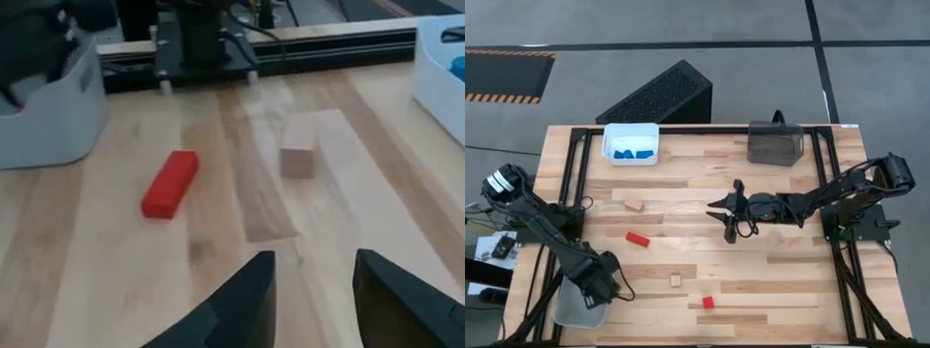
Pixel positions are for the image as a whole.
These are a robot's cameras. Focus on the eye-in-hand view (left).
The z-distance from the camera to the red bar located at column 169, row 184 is 0.343 m.
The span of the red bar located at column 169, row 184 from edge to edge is 0.029 m.
